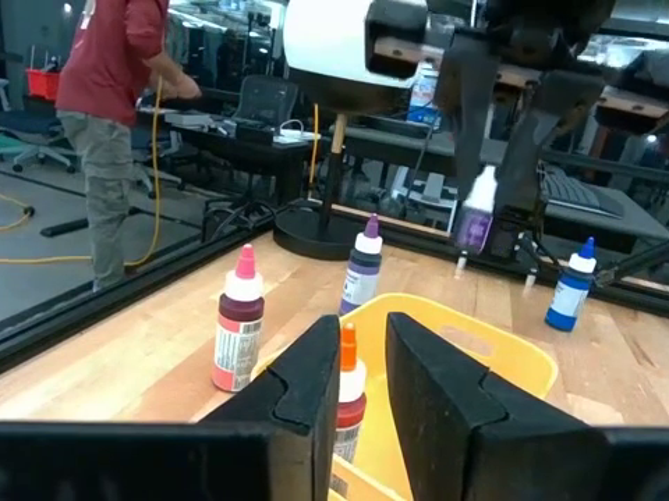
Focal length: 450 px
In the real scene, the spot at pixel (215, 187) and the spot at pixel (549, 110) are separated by 3.656 m, point to point.
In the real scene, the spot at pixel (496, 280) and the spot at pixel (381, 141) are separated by 0.610 m, point to point.
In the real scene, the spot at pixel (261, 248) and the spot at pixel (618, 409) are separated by 0.474 m, point to point.
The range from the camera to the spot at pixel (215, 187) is 3.708 m.
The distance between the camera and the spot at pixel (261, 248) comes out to 0.669 m.
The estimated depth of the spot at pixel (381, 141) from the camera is 1.199 m.
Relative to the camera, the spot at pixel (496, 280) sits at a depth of 0.706 m.
